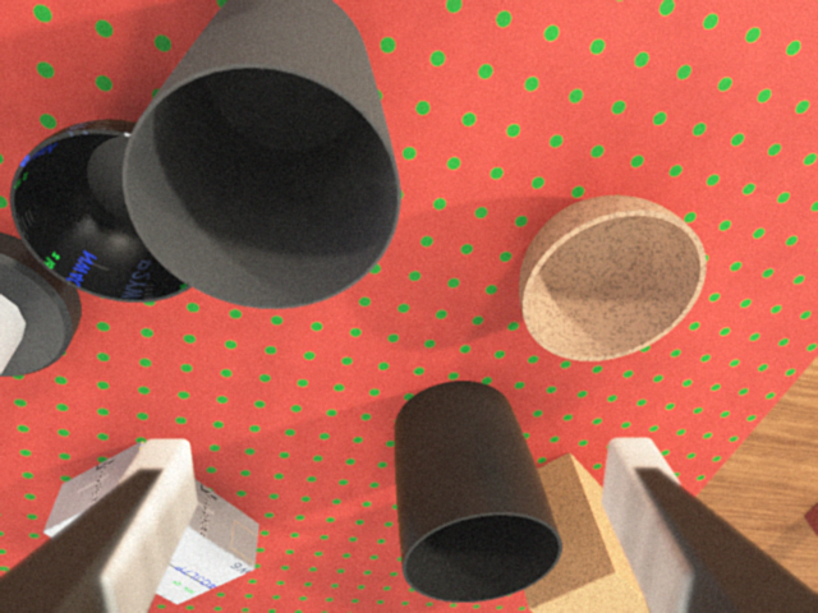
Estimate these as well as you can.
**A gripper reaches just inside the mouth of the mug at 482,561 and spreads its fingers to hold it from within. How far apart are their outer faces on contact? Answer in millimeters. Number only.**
91

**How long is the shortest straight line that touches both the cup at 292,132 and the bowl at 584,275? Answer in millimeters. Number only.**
102

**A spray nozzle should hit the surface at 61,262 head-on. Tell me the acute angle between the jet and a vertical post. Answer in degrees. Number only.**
84

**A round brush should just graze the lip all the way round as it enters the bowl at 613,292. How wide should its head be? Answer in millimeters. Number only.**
92

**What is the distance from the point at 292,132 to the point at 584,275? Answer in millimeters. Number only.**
188

